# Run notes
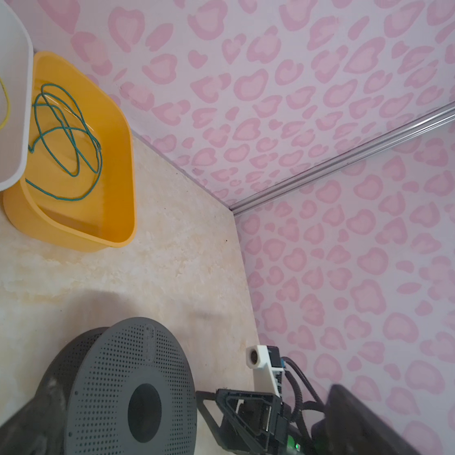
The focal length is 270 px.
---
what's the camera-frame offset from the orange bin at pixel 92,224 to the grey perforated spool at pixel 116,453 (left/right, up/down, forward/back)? 7.6 centimeters right / 21.9 centimeters down / 14.4 centimeters back
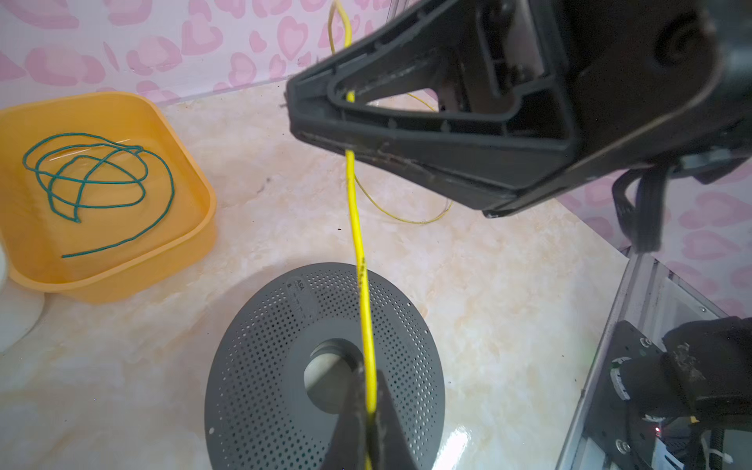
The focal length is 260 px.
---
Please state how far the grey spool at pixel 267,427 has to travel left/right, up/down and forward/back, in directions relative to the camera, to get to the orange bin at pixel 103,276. 15.2 centimeters left / 10.1 centimeters up / 2.9 centimeters forward
